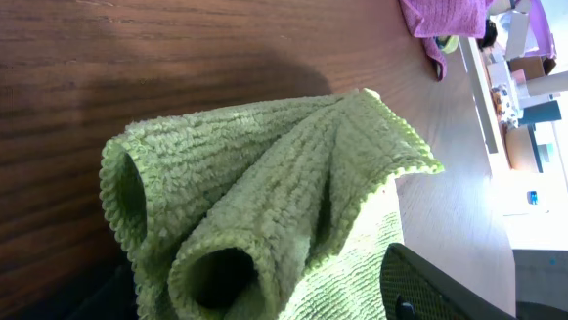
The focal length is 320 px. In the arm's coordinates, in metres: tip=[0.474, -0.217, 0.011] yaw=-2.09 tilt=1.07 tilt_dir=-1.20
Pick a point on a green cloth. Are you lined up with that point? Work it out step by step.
Green cloth: pixel (251, 217)
Going straight down, the gripper lands at: (201, 253)
Gap right in the image ≈ -0.021 m (as if seen from straight overhead; perspective puts the point's pixel right of the landing spot)
Gap up in the image ≈ 0.010 m
Image right, in the arm's axes = (cos(yaw), sin(yaw)) = (cos(-2.09), sin(-2.09)) = (-0.496, -0.868)
Image up, in the arm's axes = (-sin(yaw), cos(yaw)) = (0.868, -0.496)
Move = gap right * image right + gap up * image up = -0.021 * (-0.496, -0.868) + 0.010 * (0.868, -0.496) = (0.019, 0.013) m
New position = tip + move = (0.474, -0.217) + (0.019, 0.013) = (0.493, -0.204) m
Length of the move = sqrt(0.019^2 + 0.013^2) = 0.023 m
Lined up (within 0.02 m)? 0.023 >= 0.02, so no
